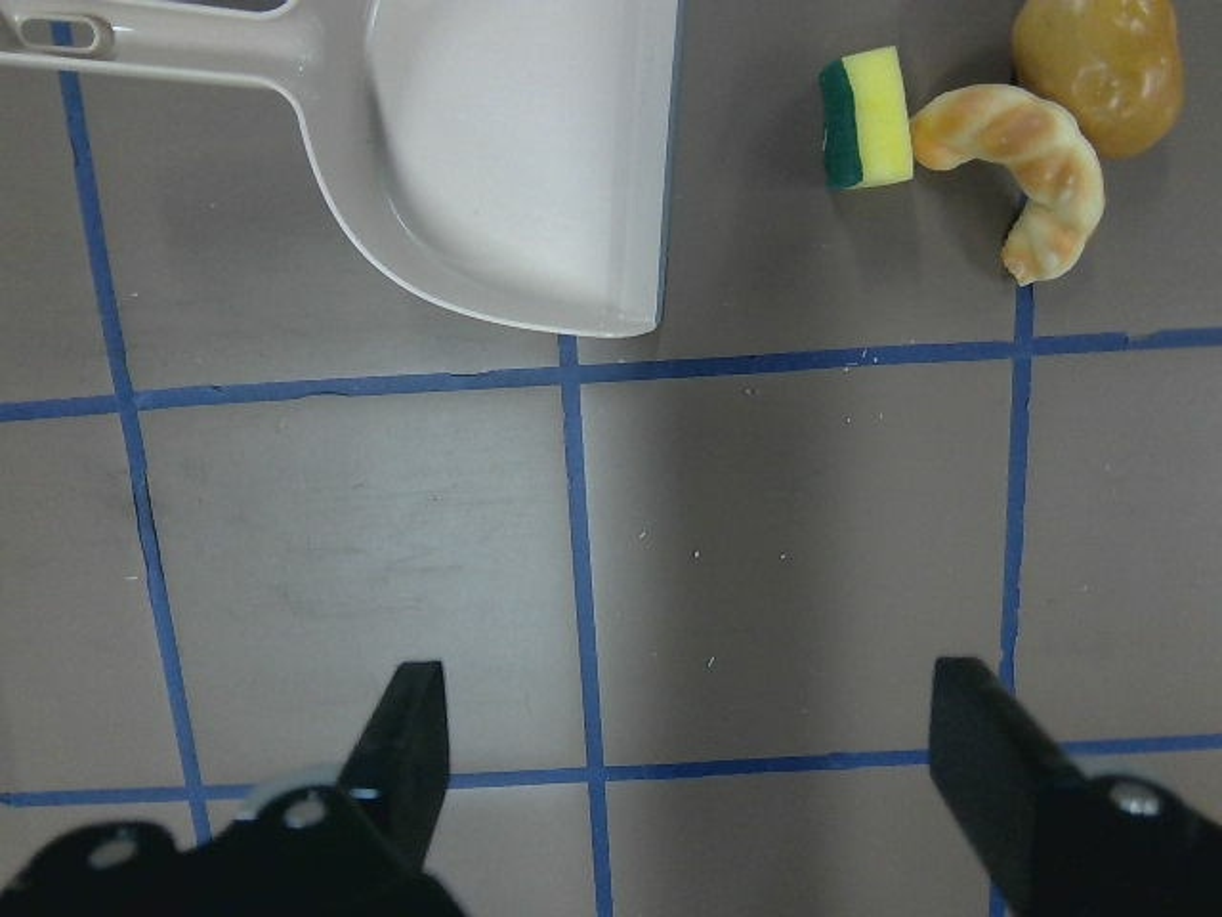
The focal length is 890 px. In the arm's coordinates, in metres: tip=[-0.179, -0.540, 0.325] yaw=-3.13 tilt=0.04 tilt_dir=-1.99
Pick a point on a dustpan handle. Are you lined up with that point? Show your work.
Dustpan handle: at (155, 39)
Going straight down, the gripper lands at: (651, 428)
Gap right in the image ≈ -0.204 m
Gap up in the image ≈ 0.177 m
Image right, in the arm's axes = (cos(yaw), sin(yaw)) = (cos(-3.13), sin(-3.13)) = (-1.000, -0.012)
Image up, in the arm's axes = (-sin(yaw), cos(yaw)) = (0.012, -1.000)
Move = gap right × image right + gap up × image up = -0.204 × (-1.000, -0.012) + 0.177 × (0.012, -1.000) = (0.206, -0.175) m
New position = tip + move = (-0.179, -0.540) + (0.206, -0.175) = (0.027, -0.715) m
Distance to move = √(0.206² + (-0.175)²) = 0.270 m
Lined up (within 0.02 m)? 0.270 ≥ 0.02, so no
